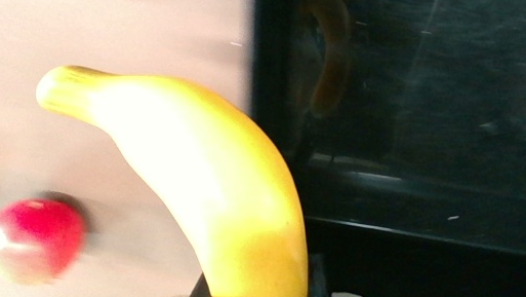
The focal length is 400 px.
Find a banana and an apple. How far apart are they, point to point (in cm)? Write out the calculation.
Banana: at (219, 174), depth ≈ 11.3 cm
Apple: at (33, 239), depth ≈ 34.4 cm
Gap in the image plane ≈ 22.3 cm
Depth gap = 34.4 − 11.3 = 23.1 cm
Total distance = √(gap in the image plane² + depth gap²) = √(22.3² + 23.1²) = 32.1 cm
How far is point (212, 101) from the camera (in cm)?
12.3
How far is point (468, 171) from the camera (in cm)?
31.0
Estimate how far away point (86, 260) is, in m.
0.43
